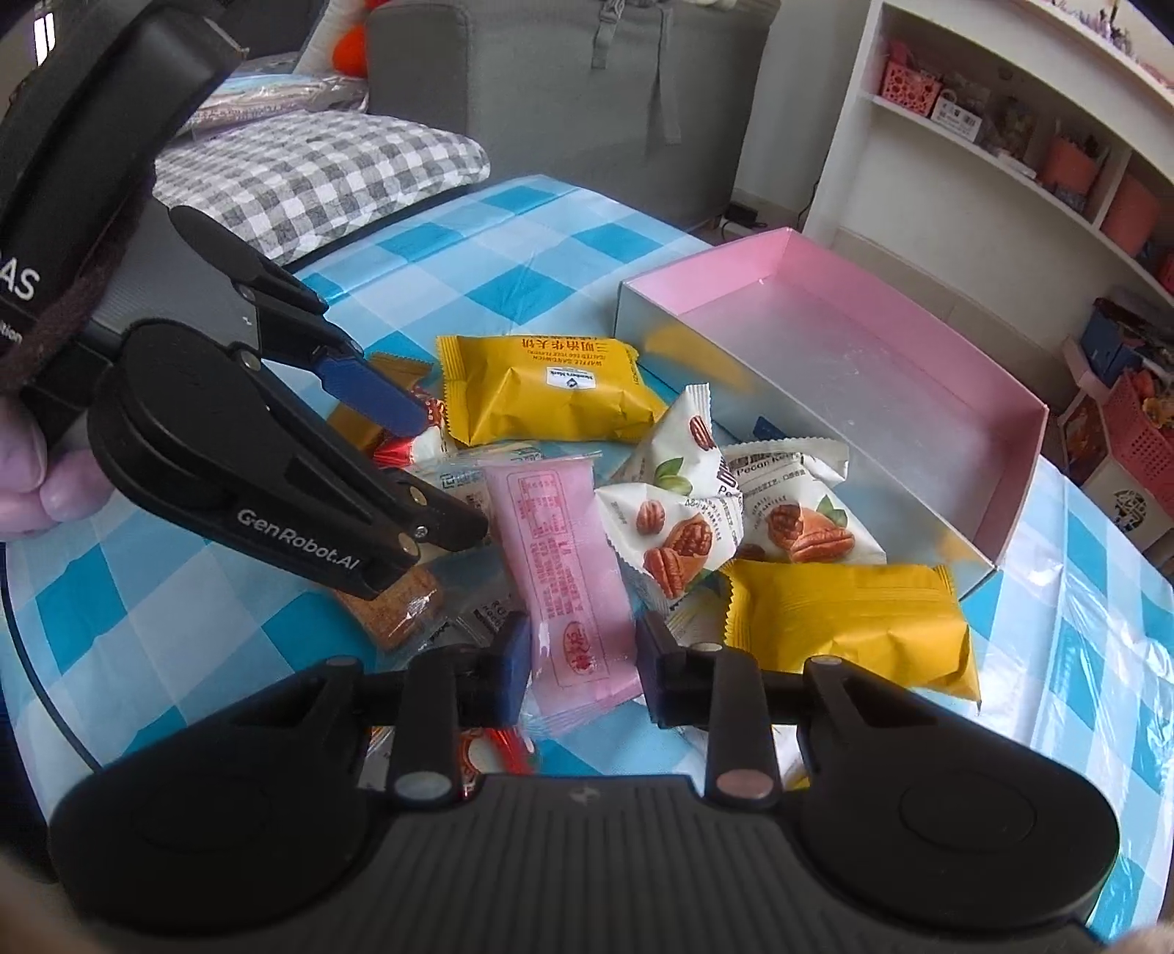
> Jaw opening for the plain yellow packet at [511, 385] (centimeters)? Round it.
5
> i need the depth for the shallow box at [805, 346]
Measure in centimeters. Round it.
35
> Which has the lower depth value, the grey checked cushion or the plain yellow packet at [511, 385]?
plain yellow packet
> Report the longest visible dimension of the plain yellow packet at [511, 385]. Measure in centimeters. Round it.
10
